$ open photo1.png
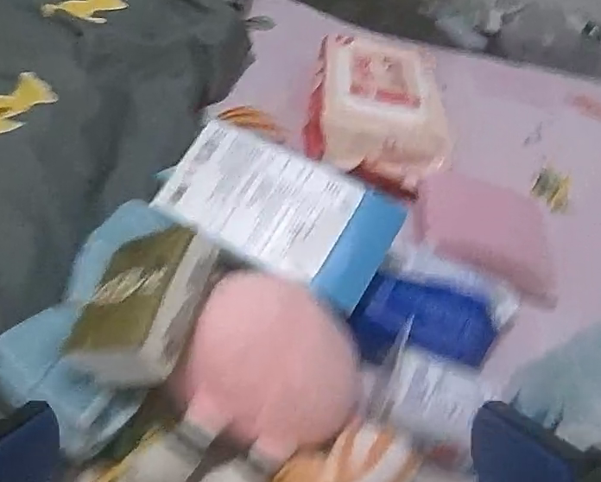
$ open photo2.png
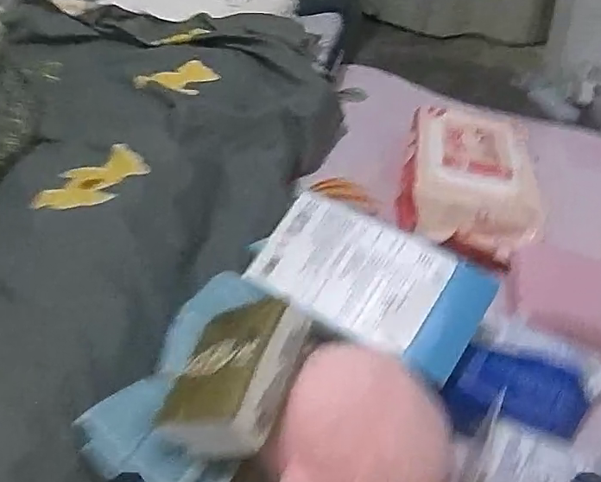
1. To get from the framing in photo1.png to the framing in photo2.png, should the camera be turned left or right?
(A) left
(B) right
A
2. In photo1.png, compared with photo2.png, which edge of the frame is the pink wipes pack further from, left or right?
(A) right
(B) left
A
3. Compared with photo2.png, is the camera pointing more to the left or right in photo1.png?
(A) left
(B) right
B
